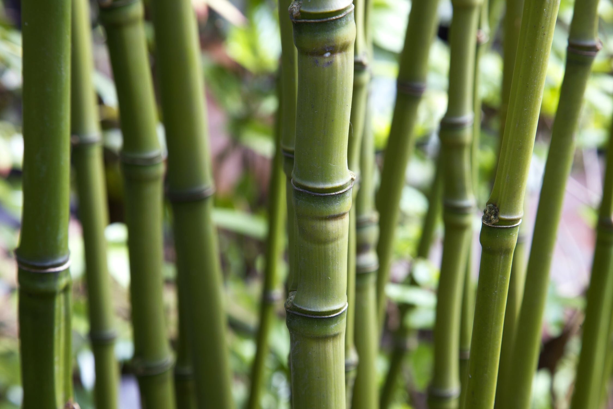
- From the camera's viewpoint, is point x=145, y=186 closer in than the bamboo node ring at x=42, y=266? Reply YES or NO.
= NO
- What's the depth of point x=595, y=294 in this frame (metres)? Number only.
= 0.568
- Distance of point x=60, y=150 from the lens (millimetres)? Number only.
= 454
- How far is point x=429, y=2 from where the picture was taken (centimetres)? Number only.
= 51.9
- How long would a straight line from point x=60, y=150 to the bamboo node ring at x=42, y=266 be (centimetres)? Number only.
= 6.7
